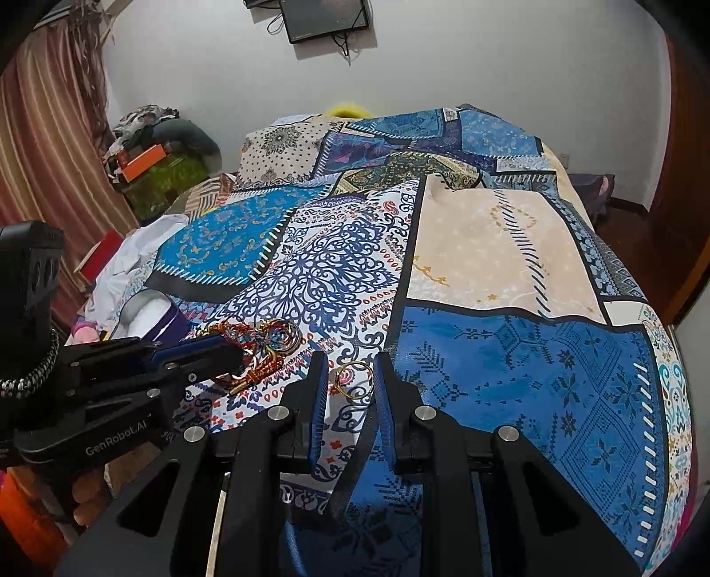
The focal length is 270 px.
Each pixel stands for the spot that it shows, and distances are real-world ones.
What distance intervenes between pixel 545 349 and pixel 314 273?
0.529 ft

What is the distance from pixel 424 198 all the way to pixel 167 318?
276 mm

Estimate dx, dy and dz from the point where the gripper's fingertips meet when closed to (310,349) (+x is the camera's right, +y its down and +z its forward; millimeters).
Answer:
(-22, -4, 29)

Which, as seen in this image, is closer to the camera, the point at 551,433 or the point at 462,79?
the point at 551,433

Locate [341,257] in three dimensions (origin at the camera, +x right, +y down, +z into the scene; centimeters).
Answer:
(-0.3, -2.7, 20.5)

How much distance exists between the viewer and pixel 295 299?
0.606ft

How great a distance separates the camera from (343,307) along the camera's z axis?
6.82 inches

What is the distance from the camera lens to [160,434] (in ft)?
0.26

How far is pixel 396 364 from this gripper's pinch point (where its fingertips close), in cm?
2.8

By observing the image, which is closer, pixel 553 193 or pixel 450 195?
pixel 450 195

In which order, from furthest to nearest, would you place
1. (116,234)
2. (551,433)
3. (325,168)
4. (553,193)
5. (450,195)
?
(116,234), (325,168), (553,193), (450,195), (551,433)

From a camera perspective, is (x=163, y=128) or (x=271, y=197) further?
(x=163, y=128)

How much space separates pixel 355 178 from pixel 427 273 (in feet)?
0.96

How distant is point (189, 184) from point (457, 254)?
1.77 metres

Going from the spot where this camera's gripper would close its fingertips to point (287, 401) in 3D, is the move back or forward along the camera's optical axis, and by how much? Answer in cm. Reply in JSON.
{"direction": "back", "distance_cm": 4.3}

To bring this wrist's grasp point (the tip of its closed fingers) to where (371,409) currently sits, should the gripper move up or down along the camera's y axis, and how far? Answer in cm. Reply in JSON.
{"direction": "down", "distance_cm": 1.9}

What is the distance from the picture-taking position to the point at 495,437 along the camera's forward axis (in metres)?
0.06

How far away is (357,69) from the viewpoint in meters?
1.03

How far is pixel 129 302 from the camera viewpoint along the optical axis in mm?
253

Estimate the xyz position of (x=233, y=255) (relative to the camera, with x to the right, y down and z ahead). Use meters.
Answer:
(-0.138, -0.047, 0.315)

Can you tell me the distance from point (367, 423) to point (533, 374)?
9.0cm

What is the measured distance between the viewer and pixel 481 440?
0.213 ft

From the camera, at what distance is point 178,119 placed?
1.18 m

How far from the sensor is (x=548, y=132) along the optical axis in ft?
3.23

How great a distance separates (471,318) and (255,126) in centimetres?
169.4

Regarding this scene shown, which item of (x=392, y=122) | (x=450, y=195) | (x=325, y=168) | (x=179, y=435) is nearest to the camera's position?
(x=179, y=435)

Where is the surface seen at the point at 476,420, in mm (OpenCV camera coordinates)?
(59, 57, 104)
